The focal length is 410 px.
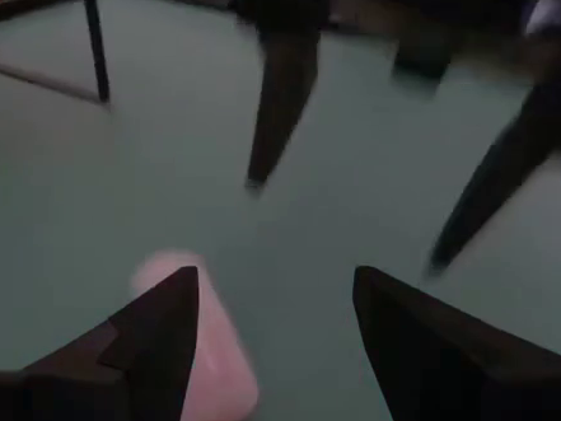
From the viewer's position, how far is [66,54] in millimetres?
372

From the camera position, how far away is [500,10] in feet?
0.468

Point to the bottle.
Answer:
(201, 365)

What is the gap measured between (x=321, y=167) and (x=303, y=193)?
0.034 metres

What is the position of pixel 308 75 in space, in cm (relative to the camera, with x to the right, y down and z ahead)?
(1.1, -5.6, 17.3)

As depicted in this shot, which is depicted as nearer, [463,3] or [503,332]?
[503,332]

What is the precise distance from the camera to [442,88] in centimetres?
41.3

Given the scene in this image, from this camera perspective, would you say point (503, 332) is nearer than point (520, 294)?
Yes

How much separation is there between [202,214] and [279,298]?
6.9cm

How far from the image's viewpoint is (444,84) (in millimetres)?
421

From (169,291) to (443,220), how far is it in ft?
0.689

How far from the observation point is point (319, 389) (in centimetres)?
16.4

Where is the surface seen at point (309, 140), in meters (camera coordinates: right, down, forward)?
(0.021, -0.052, 0.308)

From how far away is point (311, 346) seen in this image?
0.585 ft

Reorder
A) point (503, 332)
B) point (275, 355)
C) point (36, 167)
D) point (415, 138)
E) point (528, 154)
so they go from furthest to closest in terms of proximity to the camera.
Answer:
point (415, 138) → point (36, 167) → point (275, 355) → point (528, 154) → point (503, 332)

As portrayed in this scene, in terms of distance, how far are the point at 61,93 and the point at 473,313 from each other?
12.71 inches

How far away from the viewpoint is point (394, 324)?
0.085 m

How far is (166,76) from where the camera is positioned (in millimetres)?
360
